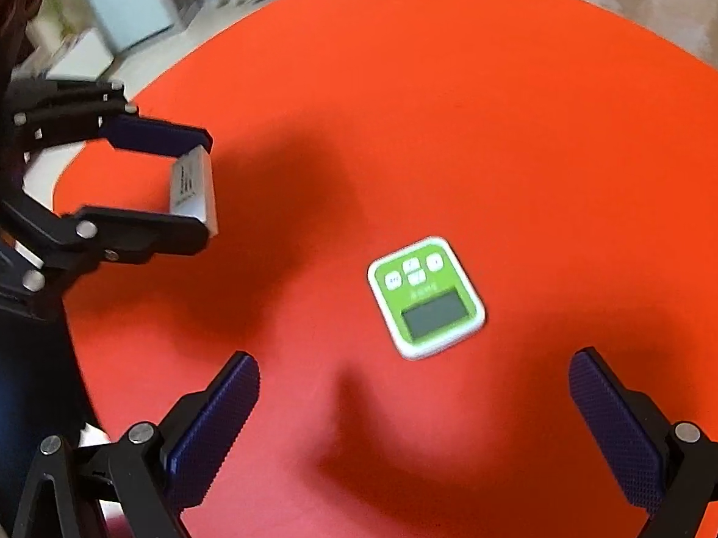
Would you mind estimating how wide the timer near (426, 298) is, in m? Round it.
0.04 m

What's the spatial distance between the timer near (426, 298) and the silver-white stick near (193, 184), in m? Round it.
0.12 m

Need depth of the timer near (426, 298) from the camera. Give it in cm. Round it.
16 cm

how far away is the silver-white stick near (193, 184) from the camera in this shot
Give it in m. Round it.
0.14 m

